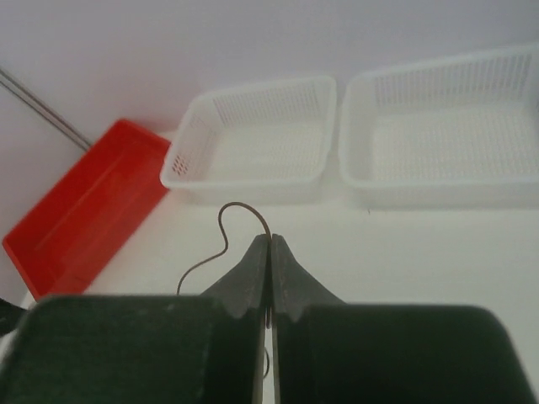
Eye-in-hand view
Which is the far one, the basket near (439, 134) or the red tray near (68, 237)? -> I think the red tray.
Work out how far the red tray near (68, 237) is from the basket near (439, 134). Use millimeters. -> It comes to 904 millimeters.
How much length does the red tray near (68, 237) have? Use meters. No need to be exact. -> I'd put the red tray near (68, 237) at 0.43 meters.
